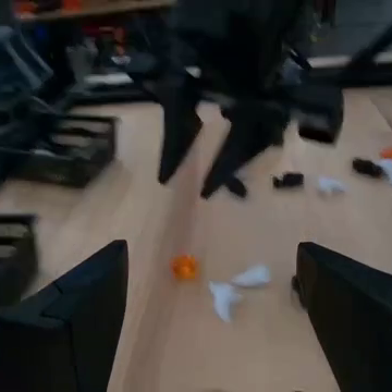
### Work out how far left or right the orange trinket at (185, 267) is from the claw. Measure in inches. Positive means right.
-0.8

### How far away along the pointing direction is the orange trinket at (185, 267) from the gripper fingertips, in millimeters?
176

